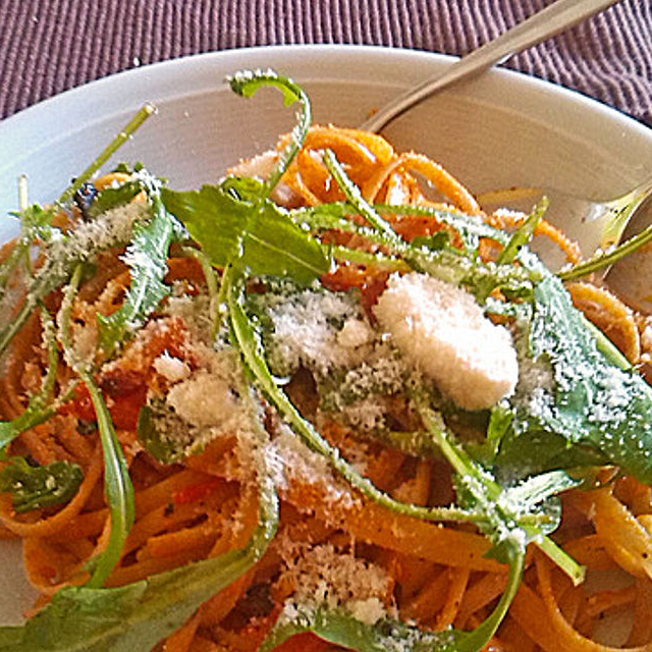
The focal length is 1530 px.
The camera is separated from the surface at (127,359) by 35.7 cm.
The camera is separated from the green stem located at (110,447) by 34.1 cm.
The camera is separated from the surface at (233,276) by 35.0 cm.
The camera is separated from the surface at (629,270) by 41.5 cm.
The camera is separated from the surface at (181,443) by 35.0 cm.
